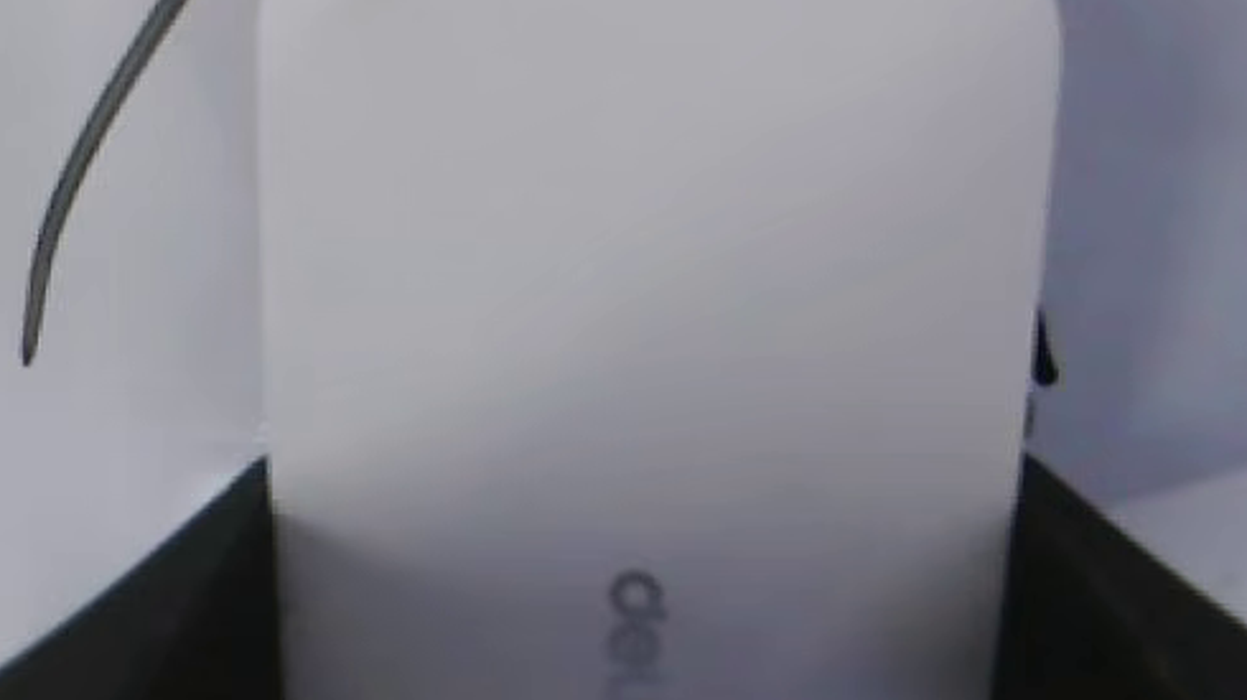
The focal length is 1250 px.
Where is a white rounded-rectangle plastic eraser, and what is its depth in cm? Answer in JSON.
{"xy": [657, 146], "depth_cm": 10.1}
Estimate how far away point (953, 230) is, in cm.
10.2
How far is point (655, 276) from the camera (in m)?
0.103
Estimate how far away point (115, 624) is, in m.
0.086
